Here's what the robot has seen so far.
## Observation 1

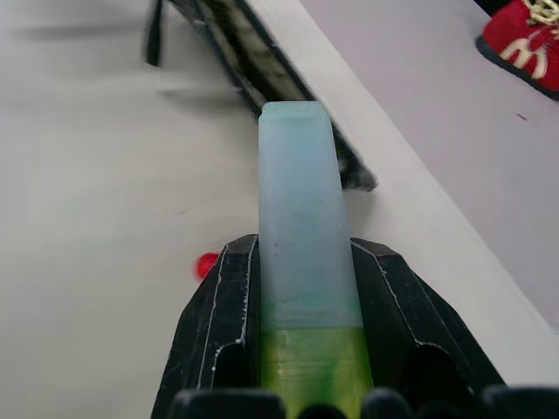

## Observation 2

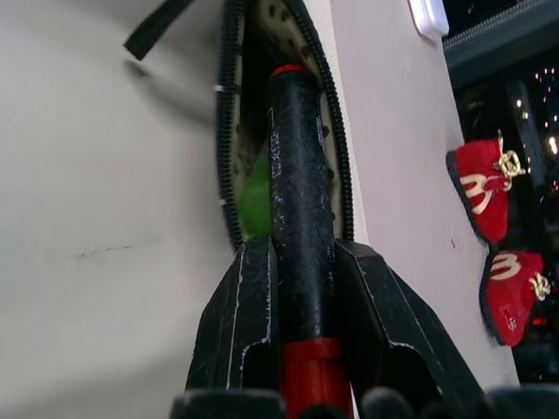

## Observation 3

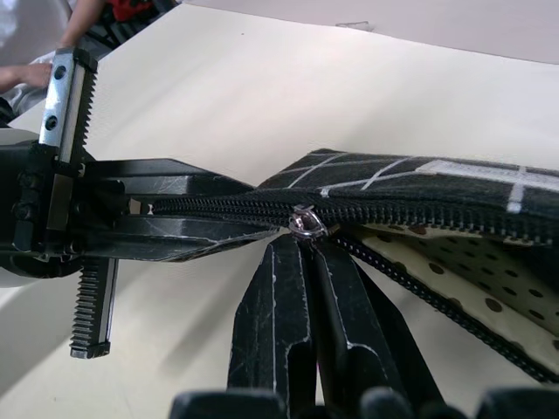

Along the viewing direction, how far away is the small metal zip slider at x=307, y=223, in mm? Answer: 91mm
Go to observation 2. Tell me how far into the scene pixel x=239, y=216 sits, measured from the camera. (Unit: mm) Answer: 125mm
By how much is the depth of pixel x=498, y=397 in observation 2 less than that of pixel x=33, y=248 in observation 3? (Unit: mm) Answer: 61mm
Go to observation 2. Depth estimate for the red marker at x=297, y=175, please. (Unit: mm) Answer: 103mm
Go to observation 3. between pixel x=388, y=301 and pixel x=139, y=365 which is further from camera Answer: pixel x=139, y=365
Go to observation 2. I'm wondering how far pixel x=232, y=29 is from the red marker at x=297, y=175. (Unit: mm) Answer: 55mm
